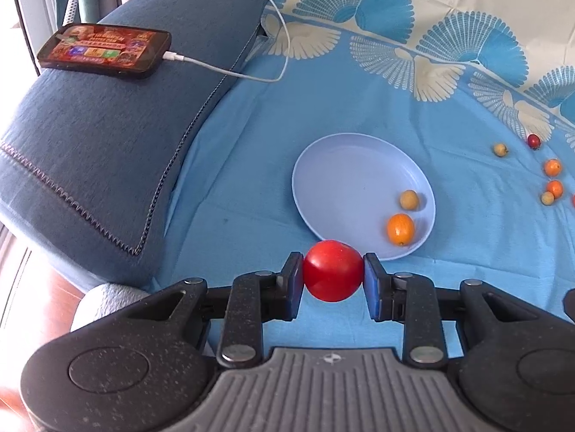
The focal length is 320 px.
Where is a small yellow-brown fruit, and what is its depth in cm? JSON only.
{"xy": [409, 199], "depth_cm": 41.1}
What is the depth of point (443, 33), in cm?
61.4
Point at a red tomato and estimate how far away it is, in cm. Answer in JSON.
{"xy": [333, 270], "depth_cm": 13.2}
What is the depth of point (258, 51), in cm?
55.1
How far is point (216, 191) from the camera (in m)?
0.371
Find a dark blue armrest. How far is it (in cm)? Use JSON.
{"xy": [112, 136], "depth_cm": 23.3}
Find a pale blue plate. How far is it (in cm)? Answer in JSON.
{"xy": [344, 179], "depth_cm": 42.3}
